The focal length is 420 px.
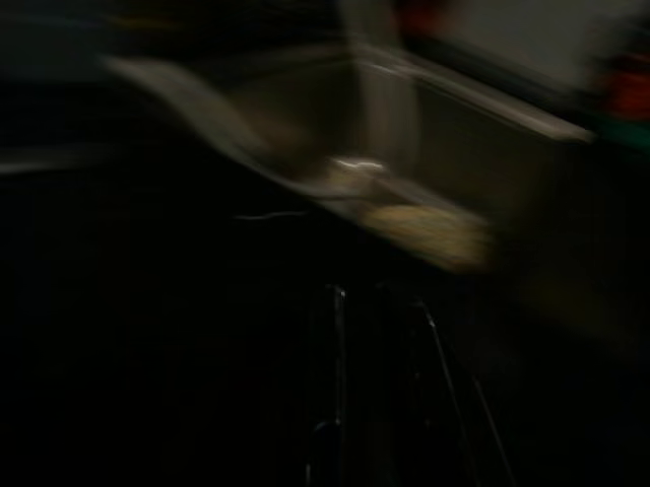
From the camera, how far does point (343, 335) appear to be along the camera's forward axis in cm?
7.5

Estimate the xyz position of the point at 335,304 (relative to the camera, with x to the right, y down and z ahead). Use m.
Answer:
(0.001, 0.012, 0.080)

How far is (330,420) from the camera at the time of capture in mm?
61

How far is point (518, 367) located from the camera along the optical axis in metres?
0.123

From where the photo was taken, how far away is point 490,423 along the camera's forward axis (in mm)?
64

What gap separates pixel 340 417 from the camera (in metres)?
0.062

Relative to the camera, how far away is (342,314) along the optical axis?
7.9 centimetres

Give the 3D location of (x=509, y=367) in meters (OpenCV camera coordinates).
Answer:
(0.054, 0.038, 0.124)

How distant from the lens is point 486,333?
13.2 centimetres

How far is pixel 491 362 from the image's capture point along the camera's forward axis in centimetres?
12.5

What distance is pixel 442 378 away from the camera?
0.069m

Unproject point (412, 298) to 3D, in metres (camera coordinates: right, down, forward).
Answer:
(0.017, 0.012, 0.086)
